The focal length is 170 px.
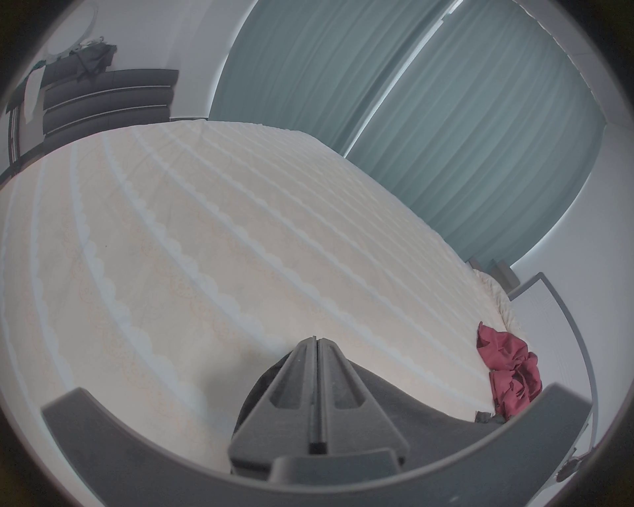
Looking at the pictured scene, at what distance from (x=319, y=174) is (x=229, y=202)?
0.341 meters

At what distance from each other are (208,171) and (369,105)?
1.250 metres

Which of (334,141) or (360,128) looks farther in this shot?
(334,141)

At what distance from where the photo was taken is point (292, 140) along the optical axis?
65.4 centimetres

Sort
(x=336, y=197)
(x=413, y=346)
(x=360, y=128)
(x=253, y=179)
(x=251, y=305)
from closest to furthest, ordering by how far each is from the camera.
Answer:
(x=251, y=305), (x=413, y=346), (x=253, y=179), (x=336, y=197), (x=360, y=128)

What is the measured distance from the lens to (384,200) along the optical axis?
69.4 centimetres

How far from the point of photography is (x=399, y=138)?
99.2 cm

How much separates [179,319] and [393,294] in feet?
0.973

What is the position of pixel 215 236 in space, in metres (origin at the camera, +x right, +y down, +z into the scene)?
(-0.117, -0.020, 0.181)

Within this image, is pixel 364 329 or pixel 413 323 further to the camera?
pixel 413 323

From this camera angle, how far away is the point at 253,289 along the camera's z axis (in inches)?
6.52

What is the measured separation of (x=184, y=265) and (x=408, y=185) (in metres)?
1.388

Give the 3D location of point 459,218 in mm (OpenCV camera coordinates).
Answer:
(1120, -275, 1085)

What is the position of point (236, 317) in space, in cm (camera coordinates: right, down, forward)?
(-7.1, 5.8, 13.9)

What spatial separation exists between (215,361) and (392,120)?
1.439m

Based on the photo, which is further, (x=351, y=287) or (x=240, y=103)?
(x=240, y=103)

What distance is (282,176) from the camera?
0.365 meters

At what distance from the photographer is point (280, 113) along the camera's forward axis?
3.854 ft

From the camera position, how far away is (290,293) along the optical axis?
18.4 cm

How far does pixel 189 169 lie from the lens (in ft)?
0.749

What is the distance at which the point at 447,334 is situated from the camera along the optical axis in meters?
0.285

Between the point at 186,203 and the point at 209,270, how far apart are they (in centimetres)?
10.9

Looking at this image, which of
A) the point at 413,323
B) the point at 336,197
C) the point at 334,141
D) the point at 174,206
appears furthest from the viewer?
the point at 334,141
